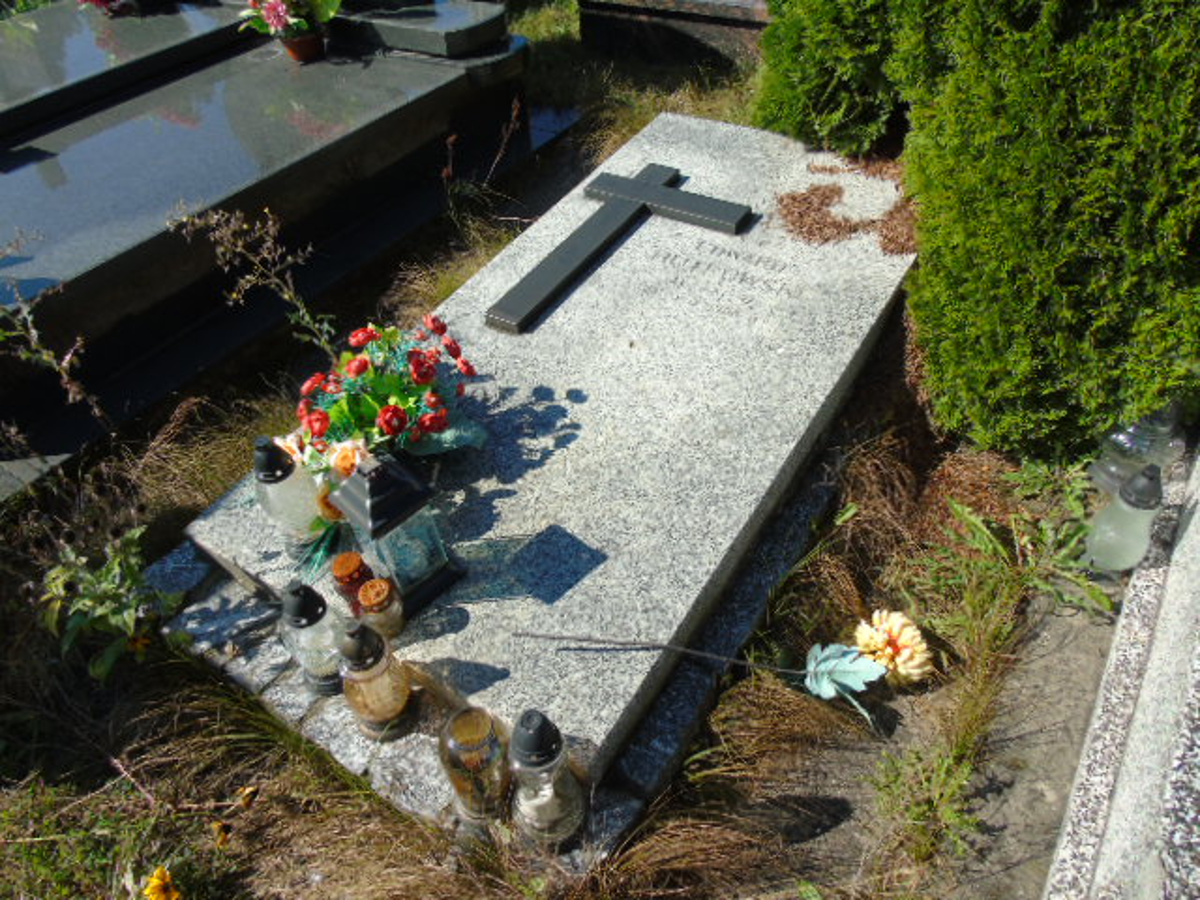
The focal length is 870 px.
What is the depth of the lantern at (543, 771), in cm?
118.4
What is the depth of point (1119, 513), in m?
1.57
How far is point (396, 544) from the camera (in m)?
1.35
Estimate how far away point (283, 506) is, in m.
1.45
